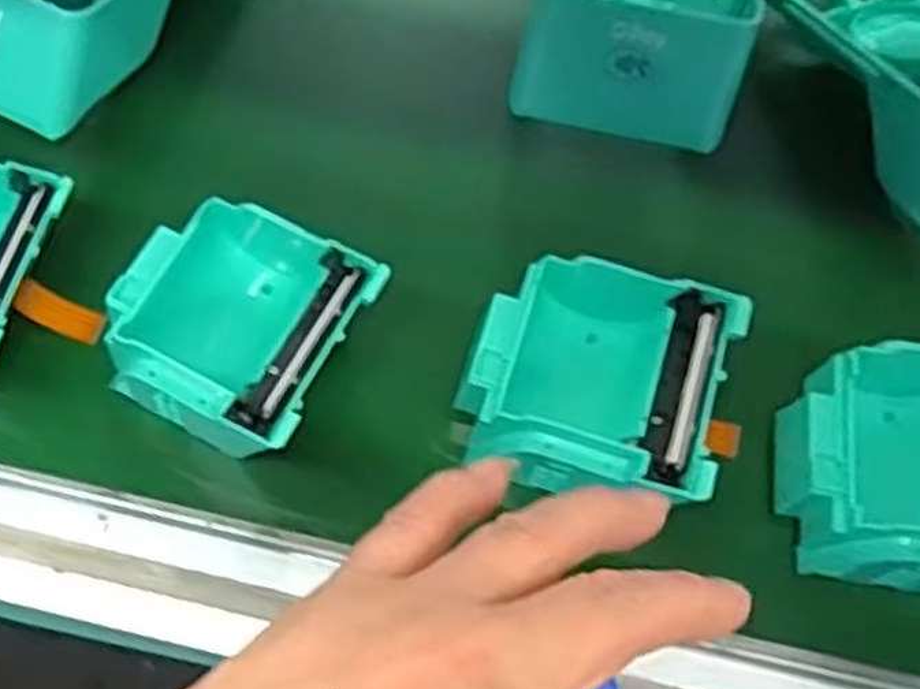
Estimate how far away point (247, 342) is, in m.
0.332
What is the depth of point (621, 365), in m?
0.324
